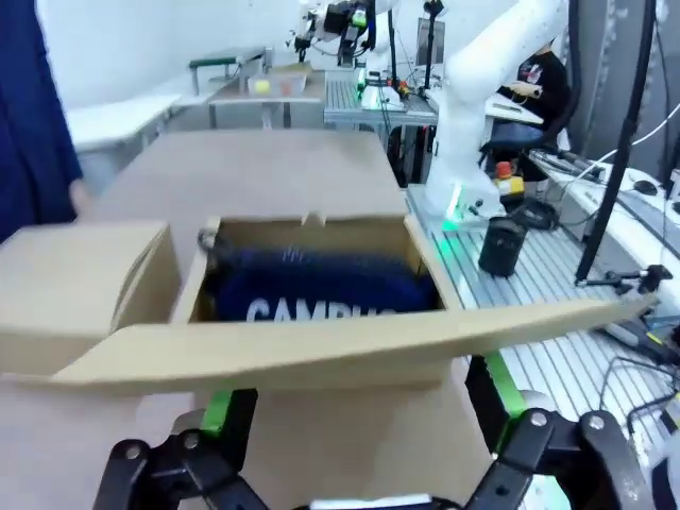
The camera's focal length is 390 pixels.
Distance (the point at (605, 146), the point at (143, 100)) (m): 3.53
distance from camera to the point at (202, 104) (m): 1.81
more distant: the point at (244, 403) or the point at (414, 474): point at (414, 474)
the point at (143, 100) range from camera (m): 1.53
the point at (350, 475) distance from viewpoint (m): 0.27
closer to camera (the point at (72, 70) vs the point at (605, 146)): point at (72, 70)
